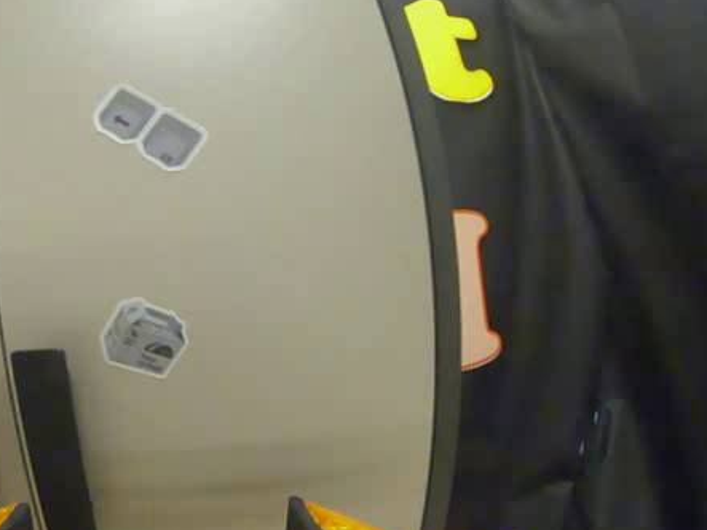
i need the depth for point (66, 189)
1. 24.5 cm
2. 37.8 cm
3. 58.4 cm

1

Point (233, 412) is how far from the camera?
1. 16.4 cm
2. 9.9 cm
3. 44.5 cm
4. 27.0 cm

4

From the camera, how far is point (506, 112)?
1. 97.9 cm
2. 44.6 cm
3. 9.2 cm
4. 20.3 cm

1

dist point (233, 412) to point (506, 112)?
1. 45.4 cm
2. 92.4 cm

2

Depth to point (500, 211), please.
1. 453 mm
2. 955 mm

2

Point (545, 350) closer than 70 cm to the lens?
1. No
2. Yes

1

